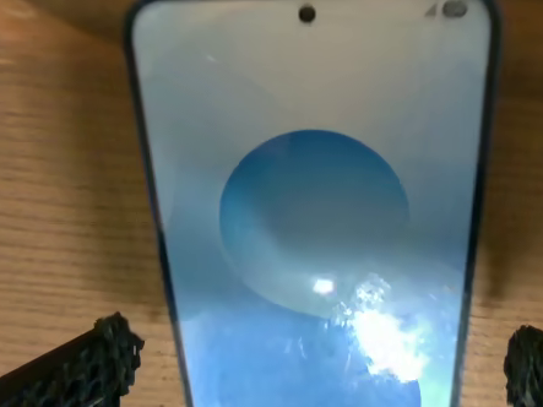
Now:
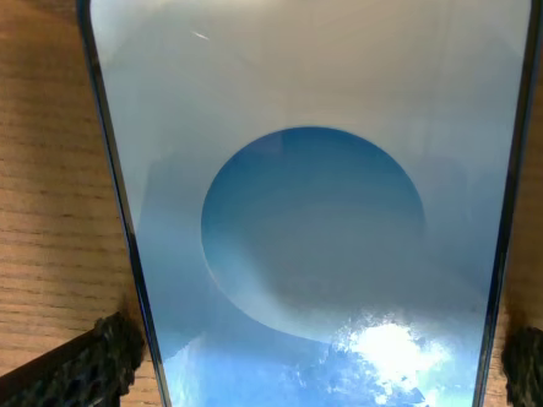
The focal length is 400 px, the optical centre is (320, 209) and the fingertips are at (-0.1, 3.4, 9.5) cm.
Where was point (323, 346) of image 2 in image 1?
[322, 321]
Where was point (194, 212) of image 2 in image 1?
[214, 202]
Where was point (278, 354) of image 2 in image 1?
[284, 329]
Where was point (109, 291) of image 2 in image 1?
[136, 274]
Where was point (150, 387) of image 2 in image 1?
[168, 363]
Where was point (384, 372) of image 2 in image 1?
[374, 345]
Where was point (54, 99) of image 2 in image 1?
[97, 108]
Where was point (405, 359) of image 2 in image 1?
[394, 332]
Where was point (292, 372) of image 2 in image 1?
[295, 344]
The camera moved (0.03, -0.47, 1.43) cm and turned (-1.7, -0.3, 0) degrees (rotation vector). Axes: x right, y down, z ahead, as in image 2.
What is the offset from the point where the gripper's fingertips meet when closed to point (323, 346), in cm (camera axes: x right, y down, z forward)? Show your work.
Same point in image 1: (322, 321)
Lens distortion: small
Corrected for the turn = (322, 321) rotated by (1.7, 0.3, 0) degrees = (324, 308)
Parallax in y = 308 - 346 = -38 px
Pixels from centre = 308 - 209 = 99 px
Depth = (focal length * move down - pixels from centre * move ahead) / parallax = (400 * (-0.47) - 99 * 1.43) / (-38) = (-188 - 141.57) / (-38) = -329.57 / (-38) = 8.7 cm
Right of the camera = (x - centre x) * depth / focal length = (323 - 320) * 8.7 / 400 = 0.1 cm
Down from the camera = (y - centre y) * depth / focal length = (346 - 209) * 8.7 / 400 = 3.0 cm
Offset = (right, down, depth) - fingertips = (0.1, 3.0, 8.7) - (-0.1, 3.4, 9.5) = (0.2, -0.4, -0.8) cm
Would the fingertips close on that exact spot? yes
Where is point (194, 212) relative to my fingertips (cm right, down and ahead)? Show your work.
Same point in image 1: (214, 202)
Lens distortion: small
Corrected for the turn = (214, 202) rotated by (1.7, 0.3, 0) degrees = (216, 190)
Parallax in x = 216 - 194 = 22 px
Pixels from centre = 216 - 320 = -104 px
Depth = (focal length * move right - pixels from centre * move ahead) / parallax = (400 * 0.03 - (-104) * 1.43) / 22 = (12 - (-148.72)) / 22 = 160.72 / 22 = 7.3 cm
Right of the camera = (x - centre x) * depth / focal length = (194 - 320) * 7.3 / 400 = -2.3 cm
Down from the camera = (y - centre y) * depth / focal length = (212 - 209) * 7.3 / 400 = 0.1 cm
Offset = (right, down, depth) - fingertips = (-2.3, 0.1, 7.3) - (-0.1, 3.4, 9.5) = (-2.2, -3.3, -2.2) cm
Would the fingertips close on that exact spot? no
